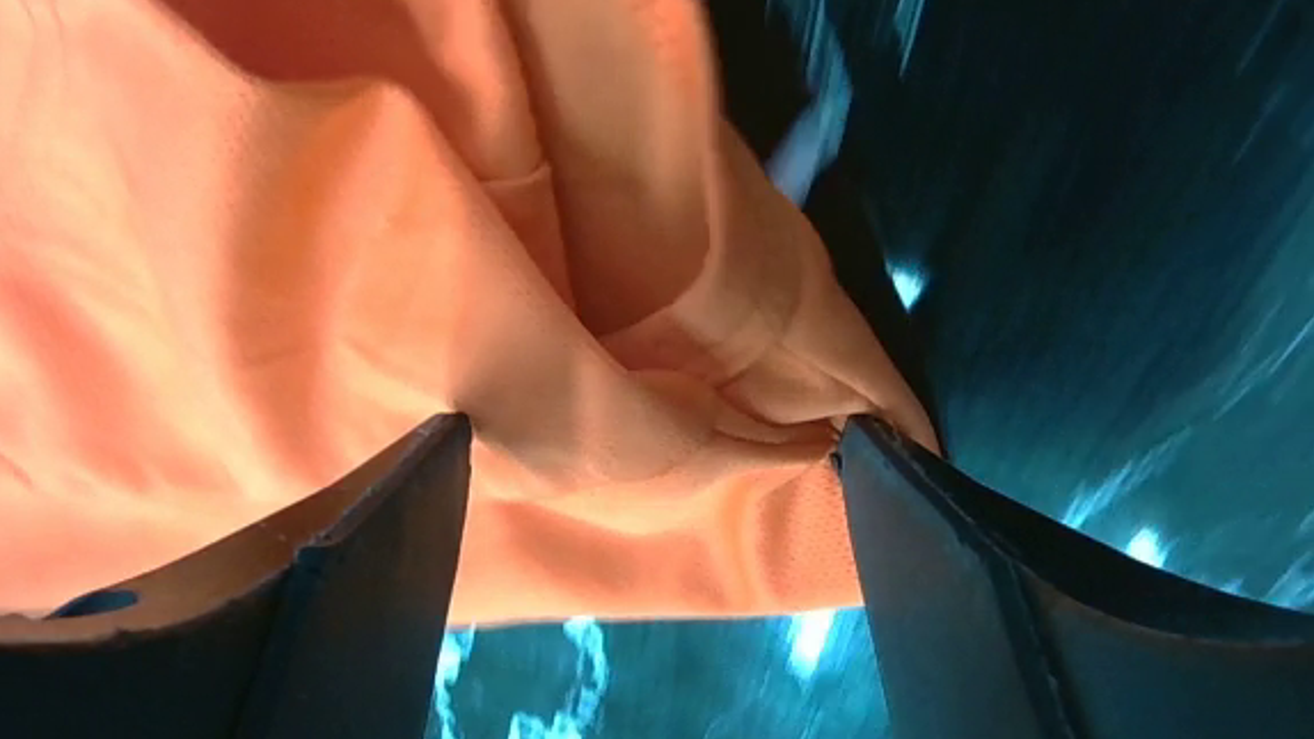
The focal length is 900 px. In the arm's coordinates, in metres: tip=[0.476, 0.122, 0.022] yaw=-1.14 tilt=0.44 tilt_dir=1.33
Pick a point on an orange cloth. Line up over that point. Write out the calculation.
Orange cloth: pixel (317, 156)
Spot straight below the gripper: (653, 430)
Error right in the image ≈ -0.055 m
Error up in the image ≈ 0.042 m
Image right, in the arm's axes = (cos(yaw), sin(yaw)) = (cos(-1.14), sin(-1.14)) = (0.418, -0.909)
Image up, in the arm's axes = (-sin(yaw), cos(yaw)) = (0.909, 0.418)
Move = error right × image right + error up × image up = -0.055 × (0.418, -0.909) + 0.042 × (0.909, 0.418) = (0.015, 0.068) m
Target = tip + move = (0.476, 0.122) + (0.015, 0.068) = (0.491, 0.190) m
Distance to move = √(0.015² + 0.068²) = 0.070 m
Already lined up (within 0.02 m)? 0.070 ≥ 0.02, so no
